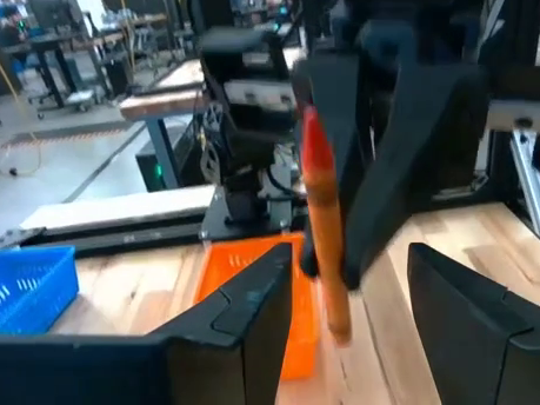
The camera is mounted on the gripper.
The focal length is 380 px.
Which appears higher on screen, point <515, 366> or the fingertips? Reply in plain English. The fingertips are higher in the camera image.
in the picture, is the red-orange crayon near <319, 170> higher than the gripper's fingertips Yes.
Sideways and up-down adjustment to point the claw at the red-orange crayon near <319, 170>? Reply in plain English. That's 1.0 centimetres to the left and 2.9 centimetres up.
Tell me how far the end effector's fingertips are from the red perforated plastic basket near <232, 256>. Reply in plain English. About 33.5 centimetres from the red perforated plastic basket near <232, 256>.
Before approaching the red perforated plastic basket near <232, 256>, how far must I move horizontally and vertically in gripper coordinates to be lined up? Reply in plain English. The in-plane displacement from the gripper axis to the red perforated plastic basket near <232, 256> amounts to 10.9 centimetres to the left and 15.2 centimetres down.
